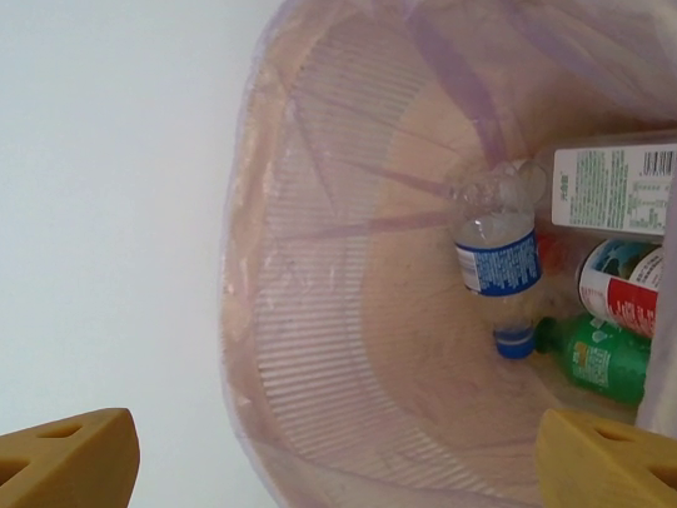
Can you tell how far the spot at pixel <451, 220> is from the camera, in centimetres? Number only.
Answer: 38.8
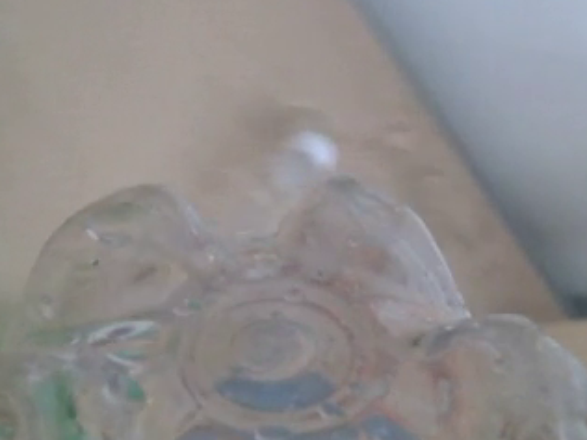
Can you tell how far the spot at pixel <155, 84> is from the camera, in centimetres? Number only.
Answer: 39.2
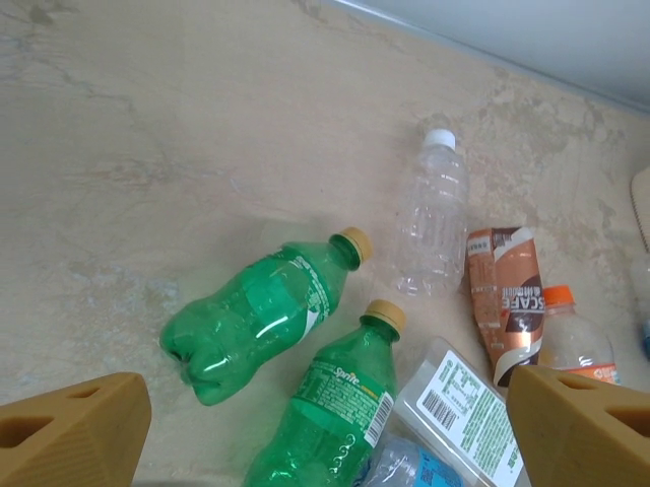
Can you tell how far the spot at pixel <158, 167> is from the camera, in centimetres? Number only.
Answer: 30.9
